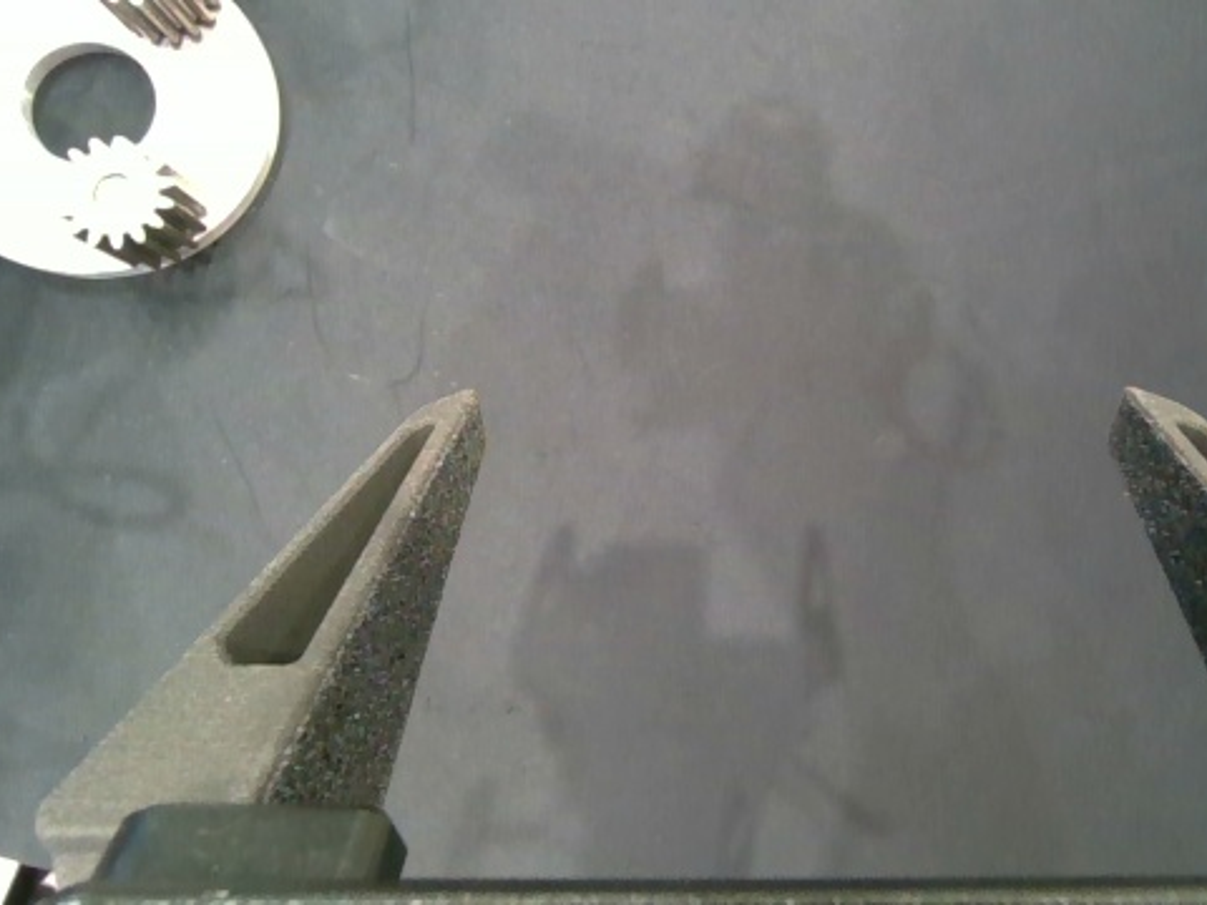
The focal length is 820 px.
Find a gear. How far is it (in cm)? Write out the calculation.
Pixel: (139, 217)
Edge pixels: (99, 249), (156, 164)
Span in pixels = √((156 − 99)² + (249 − 164)²) = 102 px
True span ≈ 3.8 cm
Distance = focal length × true span / span in pixels = 820 × 3.8 / 102 = 30.5 cm
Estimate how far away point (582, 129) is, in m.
0.352
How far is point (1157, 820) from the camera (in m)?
0.356
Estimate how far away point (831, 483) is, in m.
0.352
